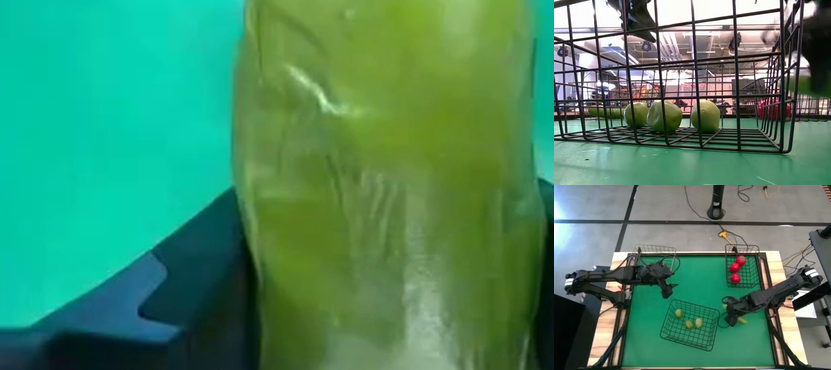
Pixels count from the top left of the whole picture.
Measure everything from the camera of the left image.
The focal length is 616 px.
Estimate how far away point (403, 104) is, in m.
0.07
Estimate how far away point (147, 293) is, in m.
0.07
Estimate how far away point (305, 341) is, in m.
0.07
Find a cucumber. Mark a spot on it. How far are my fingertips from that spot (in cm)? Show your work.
Where the fingertips would meet: pixel (408, 211), depth ~ 10.9 cm
Cucumber: pixel (387, 107), depth ~ 7.1 cm
Ahead = object depth - fingertip depth = 7.1 - 10.9 = -3.8 cm
Right of the fingertips ~ -0.6 cm
Down from the fingertips ~ -1.9 cm
Straight-line distance = sqrt(ahead**2 + right**2 + down**2) = sqrt((-3.8)**2 + (-0.6)**2 + (-1.9)**2) = 4.3 cm
